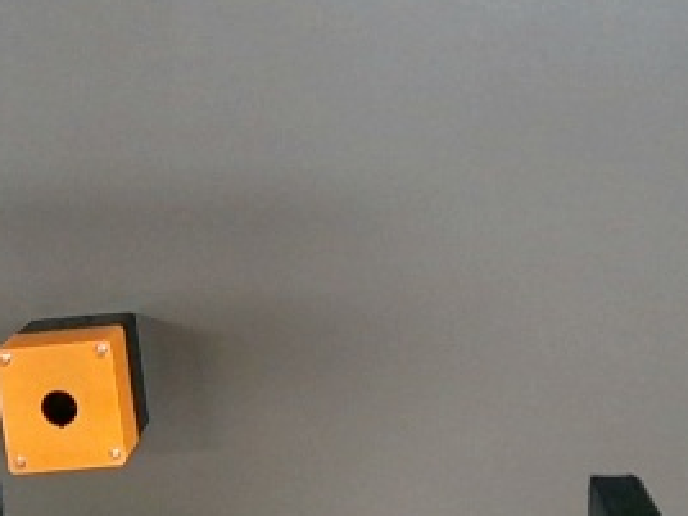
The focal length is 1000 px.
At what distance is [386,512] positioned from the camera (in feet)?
2.24

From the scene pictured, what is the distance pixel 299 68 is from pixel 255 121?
44 mm

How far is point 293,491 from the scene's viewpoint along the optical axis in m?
0.68

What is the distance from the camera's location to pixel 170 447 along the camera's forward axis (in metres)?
0.68

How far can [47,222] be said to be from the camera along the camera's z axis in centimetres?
64.8

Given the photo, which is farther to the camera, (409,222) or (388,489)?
(388,489)

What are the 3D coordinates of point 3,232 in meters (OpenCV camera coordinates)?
(-0.221, -0.018, 0.651)

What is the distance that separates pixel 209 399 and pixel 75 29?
25.5 centimetres

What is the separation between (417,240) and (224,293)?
13.0 centimetres

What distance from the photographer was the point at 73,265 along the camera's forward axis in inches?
25.75

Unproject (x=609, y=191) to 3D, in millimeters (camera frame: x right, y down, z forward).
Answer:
(169, -43, 629)

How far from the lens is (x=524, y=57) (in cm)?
61.2

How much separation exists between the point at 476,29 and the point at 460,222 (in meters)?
0.12

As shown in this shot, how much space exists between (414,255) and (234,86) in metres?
0.16

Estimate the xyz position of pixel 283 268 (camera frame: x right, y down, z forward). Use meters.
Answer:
(-0.039, 0.005, 0.649)

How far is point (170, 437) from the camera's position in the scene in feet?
2.23

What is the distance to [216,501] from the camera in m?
0.69

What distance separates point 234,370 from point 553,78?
0.28 meters

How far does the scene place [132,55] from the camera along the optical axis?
62.2cm
